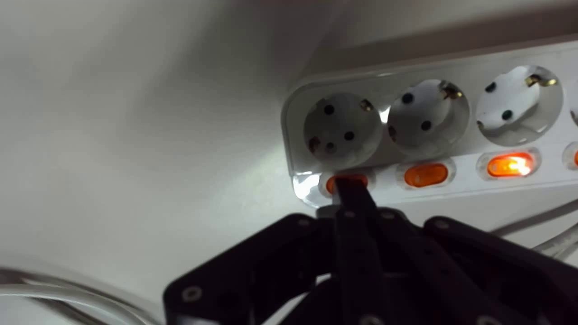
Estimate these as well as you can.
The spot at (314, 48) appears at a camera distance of 19.1 cm.
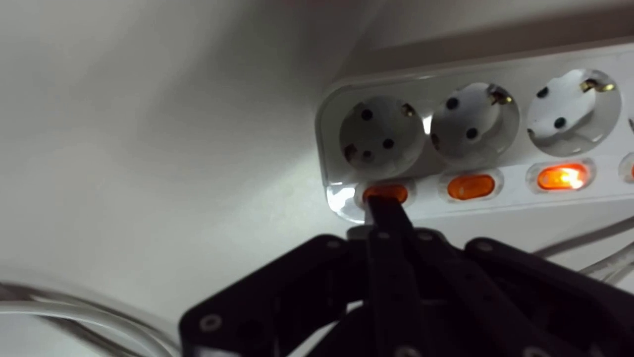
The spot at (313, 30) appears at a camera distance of 19.0 cm.
